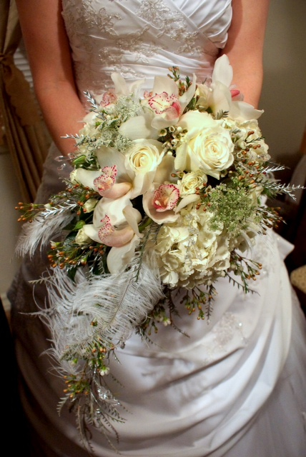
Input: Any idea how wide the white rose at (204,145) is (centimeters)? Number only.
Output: 10
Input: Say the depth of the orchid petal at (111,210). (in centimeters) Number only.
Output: 73
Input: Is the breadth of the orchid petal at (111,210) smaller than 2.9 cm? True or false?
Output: false
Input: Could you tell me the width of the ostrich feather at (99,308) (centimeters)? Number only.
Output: 11
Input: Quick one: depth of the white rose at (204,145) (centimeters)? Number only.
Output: 71
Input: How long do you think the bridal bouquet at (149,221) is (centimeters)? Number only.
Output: 54
